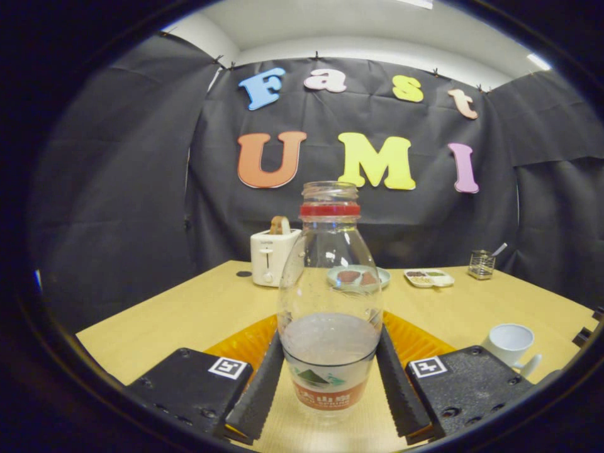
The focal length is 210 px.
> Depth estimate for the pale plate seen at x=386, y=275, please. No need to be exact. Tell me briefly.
60 cm or so.
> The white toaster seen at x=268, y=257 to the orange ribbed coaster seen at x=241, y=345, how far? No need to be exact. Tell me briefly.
Best guess: 46 cm.
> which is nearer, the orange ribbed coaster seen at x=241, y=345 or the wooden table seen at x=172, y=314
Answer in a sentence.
It's the orange ribbed coaster.
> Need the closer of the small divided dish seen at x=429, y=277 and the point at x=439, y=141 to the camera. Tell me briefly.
the small divided dish seen at x=429, y=277
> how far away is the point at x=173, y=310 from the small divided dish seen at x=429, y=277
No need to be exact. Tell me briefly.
Best guess: 74 cm.
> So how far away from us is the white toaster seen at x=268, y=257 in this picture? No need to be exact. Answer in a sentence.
It's roughly 55 cm from the lens.
